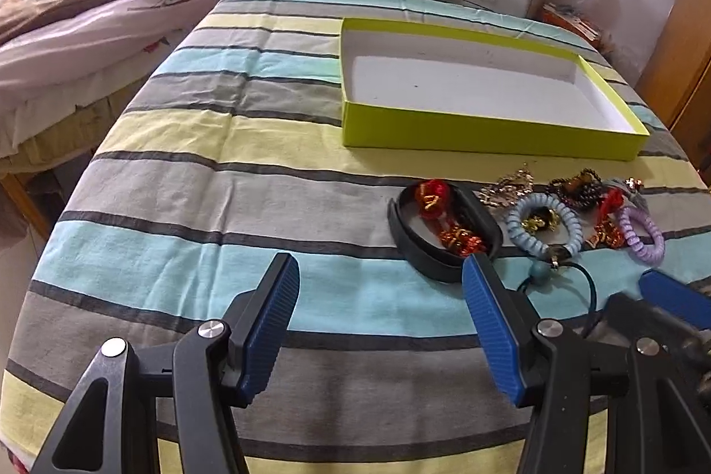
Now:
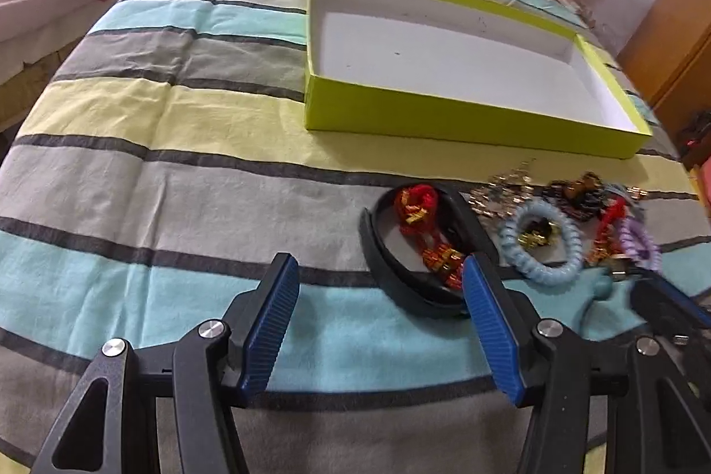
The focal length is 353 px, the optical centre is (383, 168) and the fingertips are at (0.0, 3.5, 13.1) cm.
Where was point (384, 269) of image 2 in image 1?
[409, 244]
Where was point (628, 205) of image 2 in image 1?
[626, 195]
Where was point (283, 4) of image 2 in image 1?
[319, 51]
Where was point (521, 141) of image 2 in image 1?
[529, 150]
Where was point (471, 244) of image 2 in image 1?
[480, 227]
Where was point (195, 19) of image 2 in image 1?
[245, 64]
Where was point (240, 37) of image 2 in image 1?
[285, 78]
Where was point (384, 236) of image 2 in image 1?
[408, 221]
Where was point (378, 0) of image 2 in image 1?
[398, 42]
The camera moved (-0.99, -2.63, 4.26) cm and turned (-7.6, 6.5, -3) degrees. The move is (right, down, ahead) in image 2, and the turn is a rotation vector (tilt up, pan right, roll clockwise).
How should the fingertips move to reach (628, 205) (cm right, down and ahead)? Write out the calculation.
Same point in image 1: (626, 195)
Lens distortion: noticeable, but triangulation still works here
With the camera's turn undone = (626, 195) rotated by (7.6, -6.5, 3) degrees = (570, 159)
Shift in x = 570 - 628 = -58 px
Pixels from centre = 570 - 383 = 187 px
Depth = (focal length × move right - pixels from centre × move ahead) / shift = (353 × (-0.99) - 187 × 4.26) / (-58) = (-349.47 - 796.62) / (-58) = -1146.09 / (-58) = 19.8 cm
Right of the camera ≈ 16.7 cm
Down from the camera ≈ 2.6 cm
From the fingertips = (right, down, depth) - fingertips = (16.7, 2.6, 19.8) - (0.0, 3.5, 13.1) = (16.7, -0.9, 6.7) cm
If I closed now, would that point be between the fingertips? no
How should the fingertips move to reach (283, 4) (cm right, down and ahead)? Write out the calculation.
Same point in image 1: (319, 51)
Lens distortion: too large to triangulate
Estimated depth ≈ 25.2 cm
Right of the camera ≈ -8.0 cm
Down from the camera ≈ -13.1 cm
From the fingertips = (right, down, depth) - fingertips = (-8.0, -13.1, 25.2) - (0.0, 3.5, 13.1) = (-8.0, -16.6, 12.1) cm
If I closed now, would that point be between the fingertips? no
